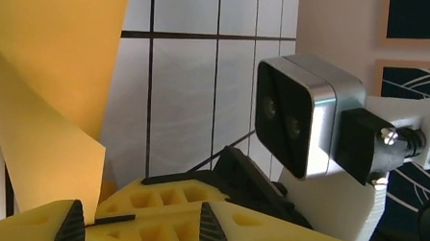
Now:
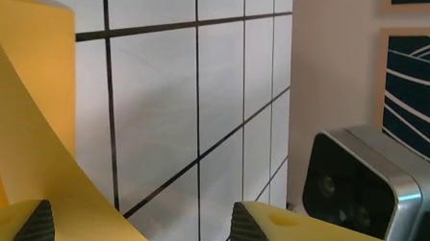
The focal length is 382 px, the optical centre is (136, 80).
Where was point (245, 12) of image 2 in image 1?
[257, 33]
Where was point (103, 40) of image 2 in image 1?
[147, 39]
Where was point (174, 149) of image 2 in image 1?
[193, 144]
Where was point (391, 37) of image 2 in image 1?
[385, 68]
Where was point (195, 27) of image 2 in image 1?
[216, 40]
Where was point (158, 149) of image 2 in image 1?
[181, 141]
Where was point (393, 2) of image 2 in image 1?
[388, 36]
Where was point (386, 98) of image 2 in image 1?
hidden
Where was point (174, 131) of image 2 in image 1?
[194, 128]
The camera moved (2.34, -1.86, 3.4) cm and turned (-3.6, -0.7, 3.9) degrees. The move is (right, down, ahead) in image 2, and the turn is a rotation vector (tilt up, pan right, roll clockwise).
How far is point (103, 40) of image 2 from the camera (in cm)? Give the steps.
Same point in image 1: (147, 39)
Lens distortion: small
Without the rotation = (147, 39) rotated by (3.6, 0.7, -3.9) degrees = (148, 14)
Shift in x = 148 − 103 = 45 px
Pixels from centre = 148 − 136 = 12 px
Depth = (focal length × move right − pixels from centre × move ahead) / shift = (382 × 2.34 − 12 × 3.4) / 45 = (893.88 − 40.8) / 45 = 853.08 / 45 = 19.0 cm
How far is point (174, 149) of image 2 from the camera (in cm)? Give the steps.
Same point in image 1: (193, 144)
Lens distortion: small
Without the rotation = (193, 144) rotated by (3.6, 0.7, -3.9) degrees = (201, 116)
Shift in y = 116 − 149 = -33 px
Pixels from centre = 116 − 80 = 36 px
Depth = (focal length × move down − pixels from centre × move ahead) / shift = (382 × (-1.86) − 36 × 3.4) / (-33) = (-710.52 − 122.4) / (-33) = -832.92 / (-33) = 25.2 cm
